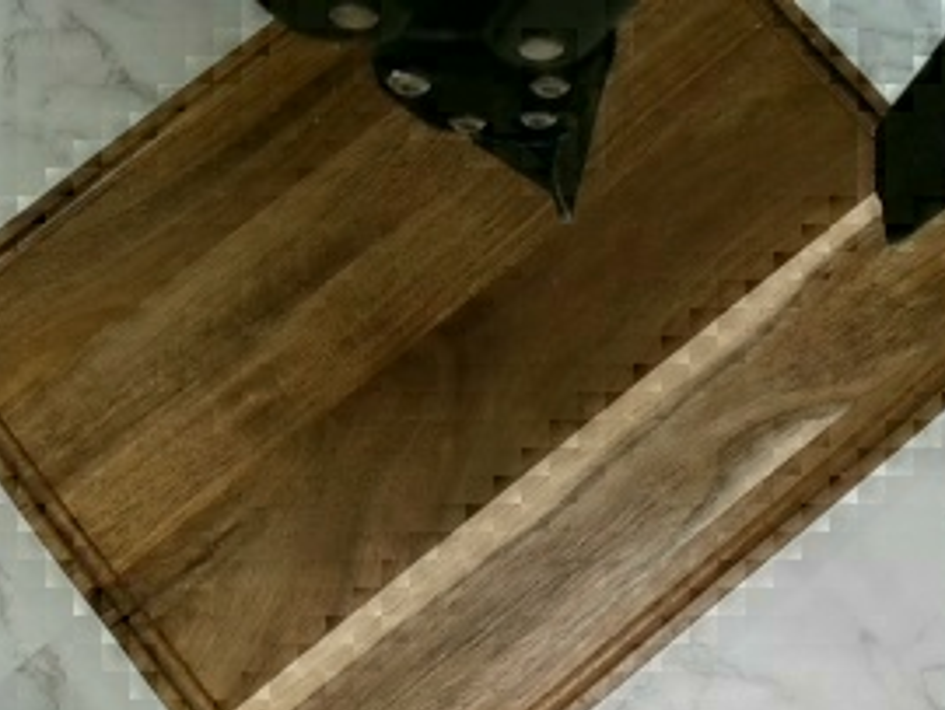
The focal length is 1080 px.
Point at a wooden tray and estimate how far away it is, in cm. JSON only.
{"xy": [467, 435], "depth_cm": 44.8}
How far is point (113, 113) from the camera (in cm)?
47.1
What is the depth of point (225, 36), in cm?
47.4
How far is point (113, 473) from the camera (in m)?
0.446
